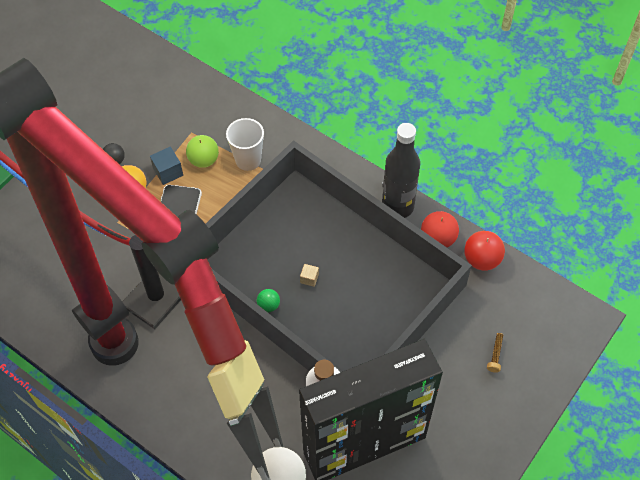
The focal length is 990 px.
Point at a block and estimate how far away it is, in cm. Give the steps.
Location: (166, 165)
Endpoints: (160, 151), (173, 179)
Apparent span = √((173 − 160)² + (179 − 151)²) = 31 px
Actual span ≈ 5.5 cm
Distance from the camera = focal length × actual span ÷ apparent span = 990 × 5.5 ÷ 31 = 175.6 cm
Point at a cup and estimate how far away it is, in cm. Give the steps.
Location: (246, 138)
Endpoints: (245, 118), (245, 169)
Apparent span = 169 − 118 = 51 px
Actual span ≈ 9.5 cm
Distance from the camera = focal length × actual span ÷ apparent span = 990 × 9.5 ÷ 51 = 184.4 cm
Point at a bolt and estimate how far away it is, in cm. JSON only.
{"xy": [496, 355], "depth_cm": 164.9}
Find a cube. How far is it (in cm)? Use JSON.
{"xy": [309, 275], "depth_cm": 171.1}
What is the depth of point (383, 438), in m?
1.497
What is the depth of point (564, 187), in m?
2.777
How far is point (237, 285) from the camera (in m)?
1.732
